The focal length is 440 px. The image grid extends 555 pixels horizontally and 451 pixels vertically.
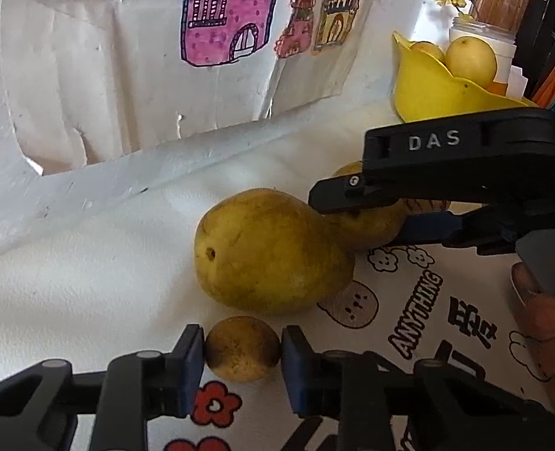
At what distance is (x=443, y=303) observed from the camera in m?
0.24

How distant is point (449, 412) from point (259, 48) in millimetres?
232

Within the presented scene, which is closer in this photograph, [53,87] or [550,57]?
[53,87]

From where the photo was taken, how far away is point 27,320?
0.15 metres

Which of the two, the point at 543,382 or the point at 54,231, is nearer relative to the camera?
the point at 54,231

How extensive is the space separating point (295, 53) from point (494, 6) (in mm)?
401

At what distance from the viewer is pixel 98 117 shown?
0.16m

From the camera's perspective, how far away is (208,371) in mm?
160

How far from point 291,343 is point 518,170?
10.0 centimetres

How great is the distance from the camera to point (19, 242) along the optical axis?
17.4 centimetres

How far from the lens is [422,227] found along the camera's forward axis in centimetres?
24.7

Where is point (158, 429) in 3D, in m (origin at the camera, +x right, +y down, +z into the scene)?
(-0.040, 0.070, 0.133)

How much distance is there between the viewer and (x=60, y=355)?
0.14m

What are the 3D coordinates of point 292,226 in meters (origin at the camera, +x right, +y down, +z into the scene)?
(0.006, 0.001, 0.168)

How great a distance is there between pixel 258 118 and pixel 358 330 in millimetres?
156

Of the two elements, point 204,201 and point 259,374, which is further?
point 204,201

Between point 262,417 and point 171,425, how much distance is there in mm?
34

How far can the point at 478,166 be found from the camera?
142 mm

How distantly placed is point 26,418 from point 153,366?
1.57 inches

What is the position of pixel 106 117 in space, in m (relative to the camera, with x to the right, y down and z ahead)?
(-0.070, -0.045, 0.165)

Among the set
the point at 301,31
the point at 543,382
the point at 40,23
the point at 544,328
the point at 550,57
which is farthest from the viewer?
the point at 550,57

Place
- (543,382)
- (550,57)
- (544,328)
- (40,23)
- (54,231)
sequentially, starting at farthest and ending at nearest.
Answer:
1. (550,57)
2. (543,382)
3. (54,231)
4. (544,328)
5. (40,23)

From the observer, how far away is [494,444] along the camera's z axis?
60 millimetres
